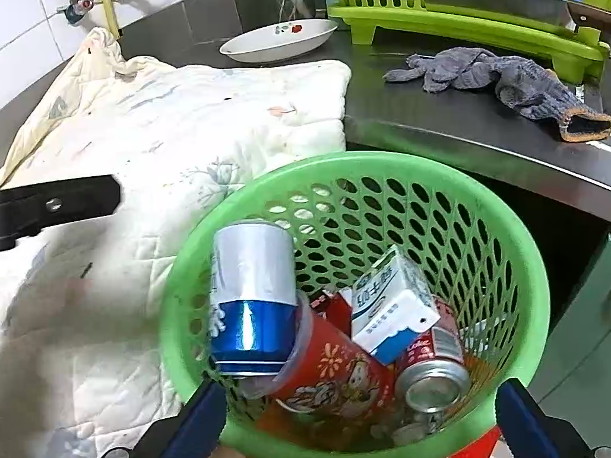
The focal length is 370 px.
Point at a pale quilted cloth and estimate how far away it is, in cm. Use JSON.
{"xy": [57, 377], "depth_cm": 18.8}
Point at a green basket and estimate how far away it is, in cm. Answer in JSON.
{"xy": [351, 205], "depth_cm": 35.1}
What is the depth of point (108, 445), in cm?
22.0
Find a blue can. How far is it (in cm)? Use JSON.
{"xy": [252, 261], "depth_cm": 25.2}
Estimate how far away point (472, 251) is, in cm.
30.6
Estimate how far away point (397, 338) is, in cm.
29.4
